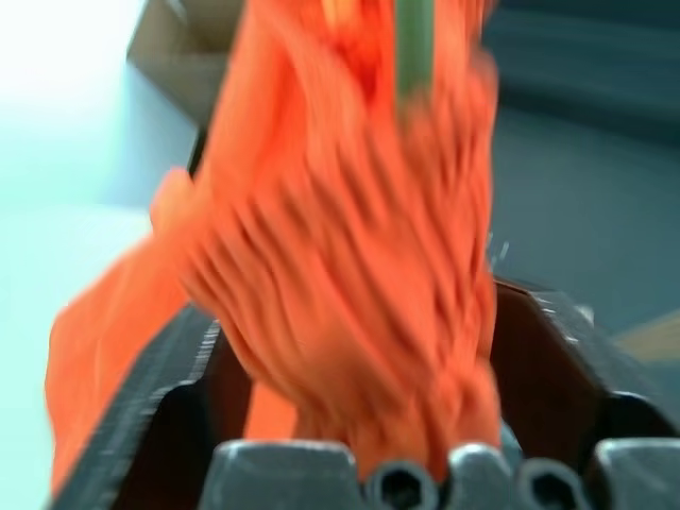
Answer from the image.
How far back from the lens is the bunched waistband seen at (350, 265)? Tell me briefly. Depth: 5.8 centimeters.
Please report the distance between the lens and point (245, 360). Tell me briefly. 6.6 centimeters or so.
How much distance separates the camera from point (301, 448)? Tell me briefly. Estimated at 5.6 centimeters.
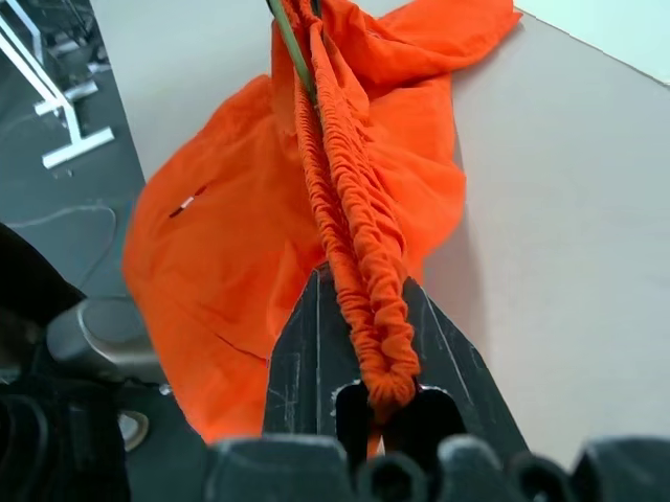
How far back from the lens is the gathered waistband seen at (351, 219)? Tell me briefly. Depth: 7.3 centimeters.
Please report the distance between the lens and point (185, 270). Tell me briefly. 25.0 centimeters or so.
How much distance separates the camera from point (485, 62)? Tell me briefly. Estimated at 37.8 centimeters.
